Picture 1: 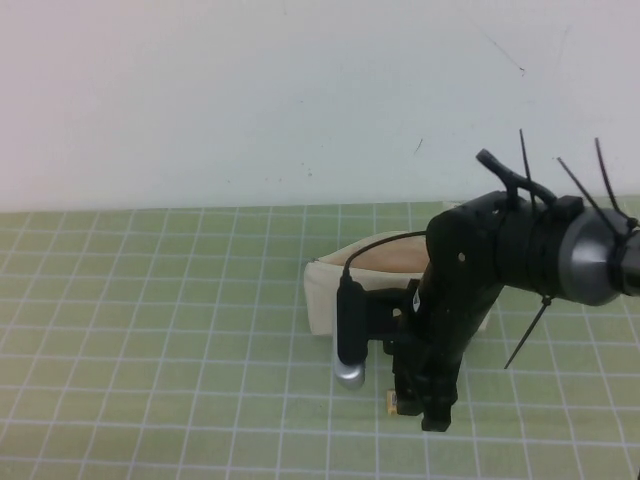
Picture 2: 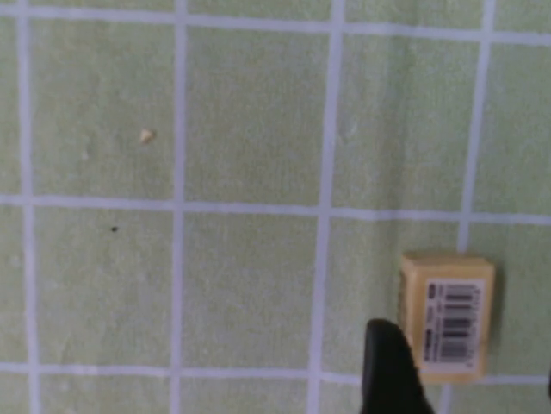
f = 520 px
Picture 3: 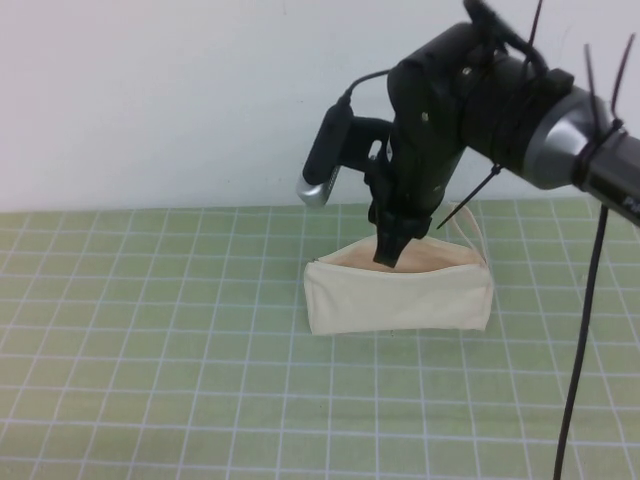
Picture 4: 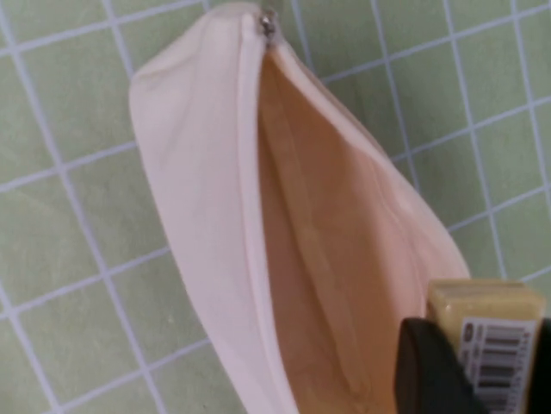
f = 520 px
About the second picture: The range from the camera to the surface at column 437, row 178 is 15.7 cm.
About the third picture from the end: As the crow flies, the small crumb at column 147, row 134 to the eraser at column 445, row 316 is 10.5 cm.
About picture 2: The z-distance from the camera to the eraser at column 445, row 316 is 16.0 cm.
